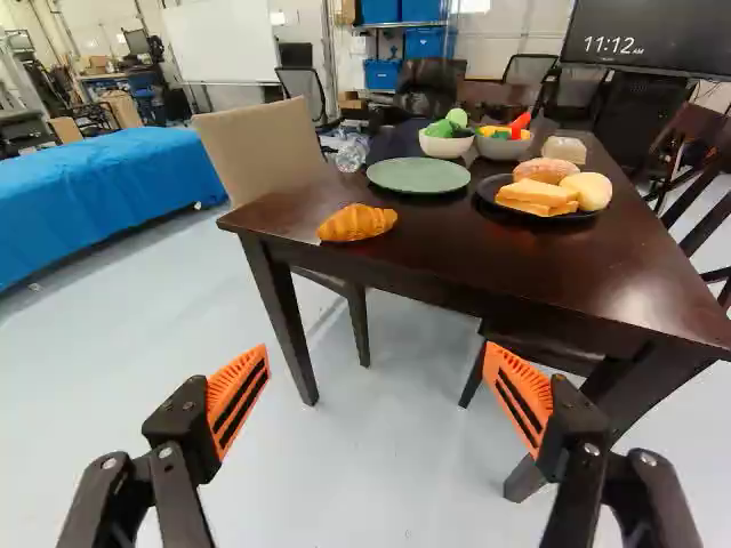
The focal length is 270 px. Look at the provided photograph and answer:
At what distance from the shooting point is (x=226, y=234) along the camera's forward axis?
1.839 meters

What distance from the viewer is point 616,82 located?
237.9 cm

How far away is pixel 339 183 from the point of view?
2.208ft

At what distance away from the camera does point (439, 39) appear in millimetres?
2999

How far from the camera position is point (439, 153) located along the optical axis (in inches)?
31.67

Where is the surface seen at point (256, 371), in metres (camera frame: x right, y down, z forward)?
(-0.071, 0.052, 0.163)

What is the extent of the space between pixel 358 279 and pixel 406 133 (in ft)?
2.922

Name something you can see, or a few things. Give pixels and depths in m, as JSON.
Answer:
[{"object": "tan chair", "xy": [257, 150], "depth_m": 0.940}, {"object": "croissant", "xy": [358, 223], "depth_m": 0.439}, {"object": "green plate", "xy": [418, 174], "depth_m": 0.706}]

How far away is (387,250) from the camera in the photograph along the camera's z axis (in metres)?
0.437

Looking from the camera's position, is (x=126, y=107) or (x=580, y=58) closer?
(x=580, y=58)

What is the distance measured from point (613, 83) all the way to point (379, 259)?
11.256ft

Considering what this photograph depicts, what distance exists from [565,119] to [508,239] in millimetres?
3467

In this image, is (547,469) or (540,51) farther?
(540,51)

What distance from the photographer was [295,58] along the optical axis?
3608mm

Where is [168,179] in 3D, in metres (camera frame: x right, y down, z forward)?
(-1.295, -0.656, 1.696)

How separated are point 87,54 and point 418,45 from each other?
6495 mm

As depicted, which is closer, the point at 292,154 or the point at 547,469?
the point at 547,469

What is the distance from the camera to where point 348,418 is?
3.032 feet
